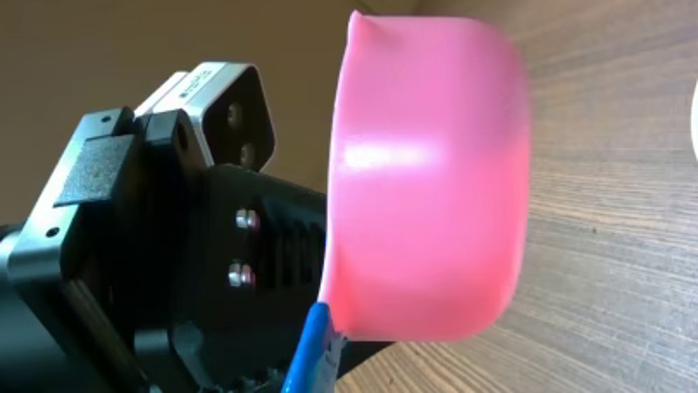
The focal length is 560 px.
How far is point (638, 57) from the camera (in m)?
0.406
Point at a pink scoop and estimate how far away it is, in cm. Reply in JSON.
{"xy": [430, 147], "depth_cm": 10.0}
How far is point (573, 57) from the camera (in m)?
0.476
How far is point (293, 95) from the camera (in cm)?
88.5
